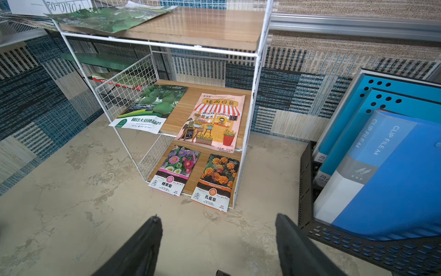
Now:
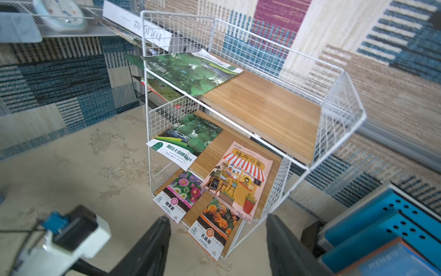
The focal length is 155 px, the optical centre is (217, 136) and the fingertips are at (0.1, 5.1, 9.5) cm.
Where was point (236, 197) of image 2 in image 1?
[214, 137]
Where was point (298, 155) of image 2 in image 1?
[241, 44]
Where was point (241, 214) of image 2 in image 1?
[222, 148]
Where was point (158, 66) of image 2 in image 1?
[70, 20]
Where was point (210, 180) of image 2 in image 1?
[184, 132]
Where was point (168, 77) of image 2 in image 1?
[84, 25]
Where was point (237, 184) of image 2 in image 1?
[212, 126]
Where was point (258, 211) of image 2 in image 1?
[240, 140]
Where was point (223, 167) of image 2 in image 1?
[196, 117]
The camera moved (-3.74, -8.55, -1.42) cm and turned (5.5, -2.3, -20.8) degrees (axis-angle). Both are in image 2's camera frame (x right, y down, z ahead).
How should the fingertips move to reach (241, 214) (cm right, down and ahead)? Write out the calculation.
Match in image 1: (222, 148)
Lens distortion: small, but non-square pixels can throw off triangulation
Estimated depth ≈ 28.9 cm
Right of the camera ≈ 4.3 cm
Down from the camera ≈ 13.5 cm
Offset = (right, down, depth) − fingertips = (4.3, 13.5, 28.9) − (0.1, 5.1, 9.5) = (4.2, 8.4, 19.4) cm
Between the fingers? no
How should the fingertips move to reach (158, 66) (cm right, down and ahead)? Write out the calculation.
Match in image 1: (70, 20)
Lens distortion: small
Without the rotation = (70, 20) rotated by (-5.5, 2.3, 20.8) degrees = (134, 7)
Parallax in y = 7 − 66 = -59 px
Pixels from centre = 7 − 136 = -129 px
Depth = (focal length × move down − pixels from centre × move ahead) ÷ parallax = (155 × (-8.55) − (-129) × (-1.42)) ÷ (-59) = (-1325.25 − 183.18) ÷ (-59) = -1508.43 ÷ (-59) = 25.6 cm
Right of the camera ≈ -9.8 cm
Down from the camera ≈ -10.8 cm
Offset = (right, down, depth) − fingertips = (-9.8, -10.8, 25.6) − (0.1, 5.1, 9.5) = (-9.9, -15.9, 16.1) cm
Between the fingers? no
